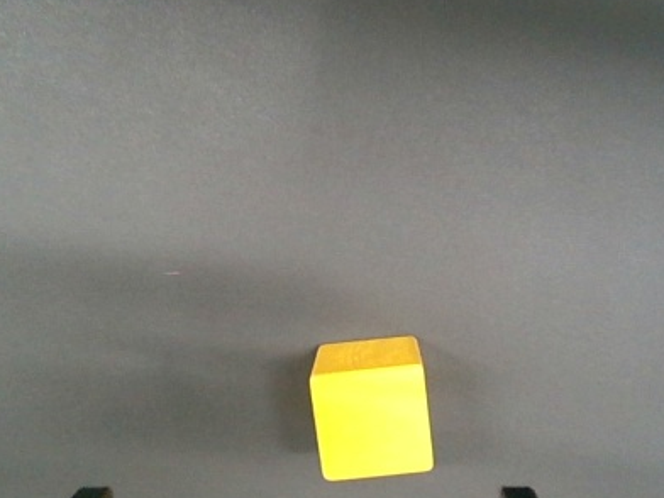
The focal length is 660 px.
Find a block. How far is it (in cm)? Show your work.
Position in the image: (371, 405)
Opposite edges: (363, 341), (377, 476)
Span in pixels = sqrt((377 - 363)^2 + (476 - 341)^2) = 136 px
True span: about 6.4 cm
Distance from the camera = focal length * true span / span in pixels = 660 * 6.4 / 136 = 31.1 cm
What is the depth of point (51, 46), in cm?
31.4
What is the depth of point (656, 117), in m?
0.308
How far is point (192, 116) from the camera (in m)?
0.317
